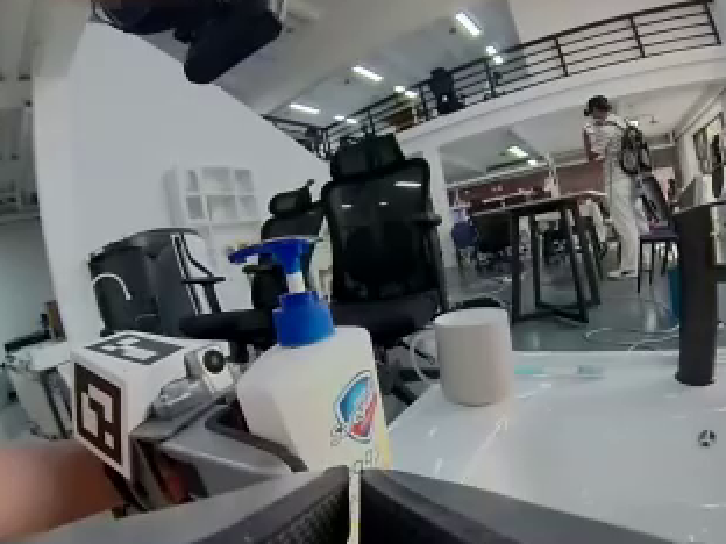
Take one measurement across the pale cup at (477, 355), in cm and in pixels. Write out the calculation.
Physical span ≈ 8.2 cm
Edges: (435, 360), (509, 353)
Span in pixels = √((509 − 435)² + (360 − 353)²) = 74 px
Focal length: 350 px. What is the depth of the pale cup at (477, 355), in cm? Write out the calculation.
Depth = focal length × physical span / span in pixels = 350 × 8.2 / 74 = 38.8 cm
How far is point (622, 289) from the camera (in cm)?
243.4
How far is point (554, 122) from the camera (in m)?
5.251
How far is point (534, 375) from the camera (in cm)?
39.7
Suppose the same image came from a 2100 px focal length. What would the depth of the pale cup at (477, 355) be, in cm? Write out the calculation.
Depth = focal length × physical span / span in pixels = 2100 × 8.2 / 74 = 232.7 cm
